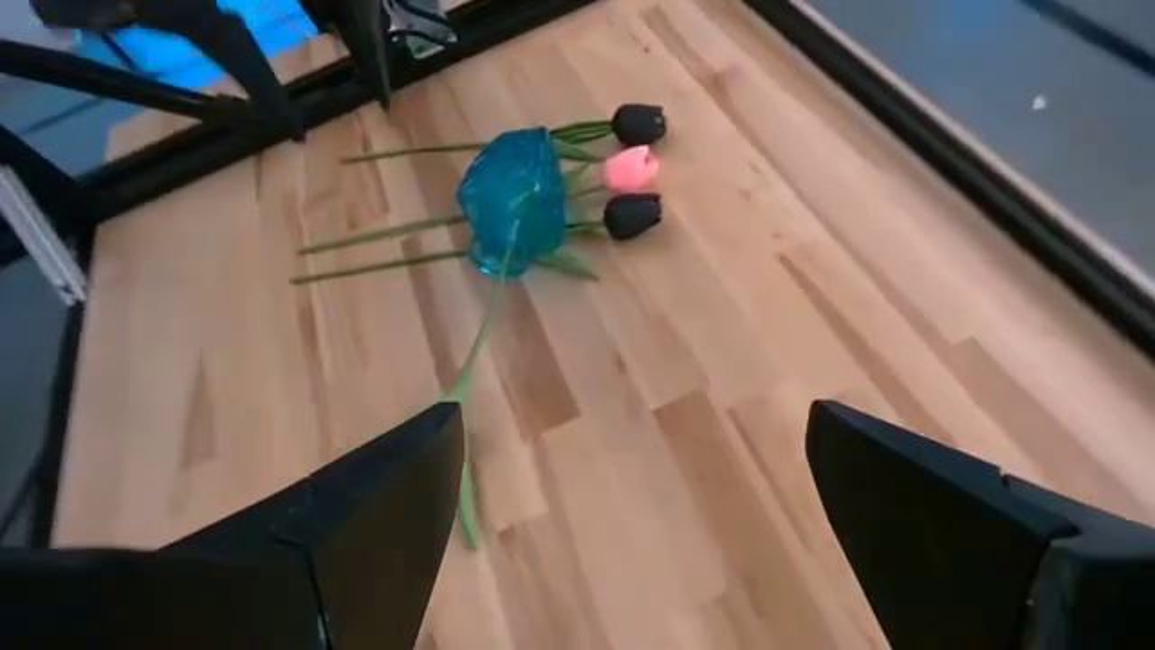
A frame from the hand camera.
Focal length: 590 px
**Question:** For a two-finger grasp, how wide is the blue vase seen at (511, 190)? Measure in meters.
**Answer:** Roughly 0.075 m

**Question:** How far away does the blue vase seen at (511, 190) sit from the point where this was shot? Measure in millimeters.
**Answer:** Roughly 423 mm

